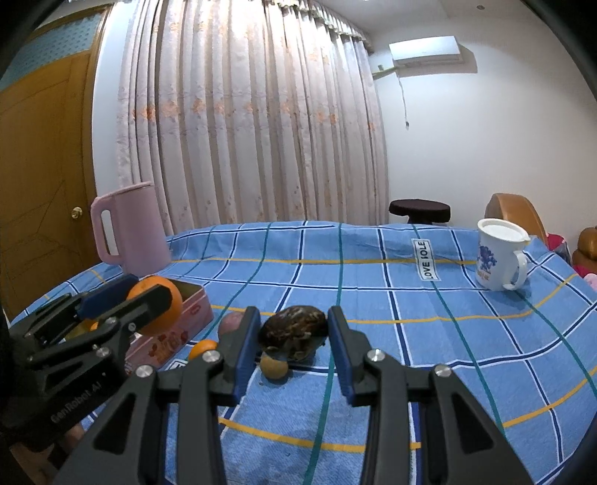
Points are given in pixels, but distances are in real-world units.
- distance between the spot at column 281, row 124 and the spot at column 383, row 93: 5.4 ft
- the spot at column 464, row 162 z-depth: 5.6 ft
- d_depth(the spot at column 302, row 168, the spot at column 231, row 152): 1.0 ft
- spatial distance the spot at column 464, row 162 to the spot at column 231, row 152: 7.3 ft
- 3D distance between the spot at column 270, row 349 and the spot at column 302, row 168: 5.2 ft
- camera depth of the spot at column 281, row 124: 4.3 ft
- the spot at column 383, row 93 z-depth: 6.5 ft
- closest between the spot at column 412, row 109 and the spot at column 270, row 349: The spot at column 270, row 349
